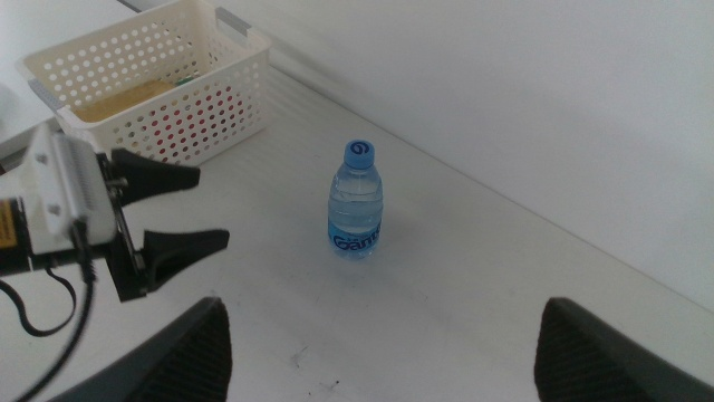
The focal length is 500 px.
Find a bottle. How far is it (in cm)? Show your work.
Position in the image: (356, 212)
Edges: (328, 198), (383, 198)
Apparent size = 383 - 328 = 55 px
True size: about 6.2 cm
Distance from the camera = focal length * true size / apparent size = 500 * 6.2 / 55 = 56.4 cm
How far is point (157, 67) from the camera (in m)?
0.769
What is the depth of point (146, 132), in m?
0.596
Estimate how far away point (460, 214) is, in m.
0.690
